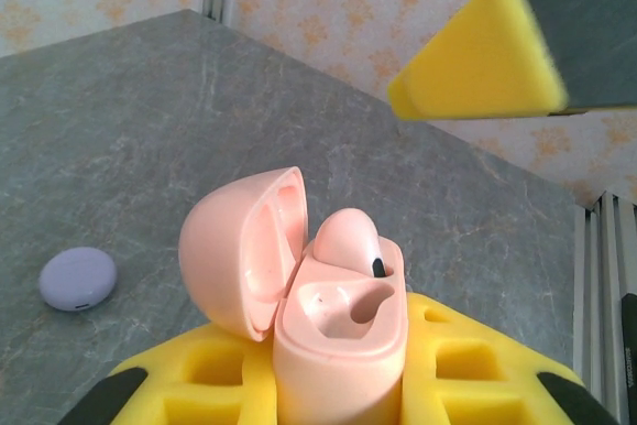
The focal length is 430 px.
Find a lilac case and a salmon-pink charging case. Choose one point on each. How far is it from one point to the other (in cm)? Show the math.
Lilac case: pixel (77, 279), depth ≈ 30.8 cm
Salmon-pink charging case: pixel (339, 320), depth ≈ 7.3 cm
Gap across the image ≈ 19.3 cm
Depth gap = 30.8 − 7.3 = 23.5 cm
Straight-line distance = √(gap across the image² + depth gap²) = √(19.3² + 23.5²) = 30.4 cm
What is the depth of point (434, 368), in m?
0.06
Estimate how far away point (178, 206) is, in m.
0.41
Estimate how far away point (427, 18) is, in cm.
65.2
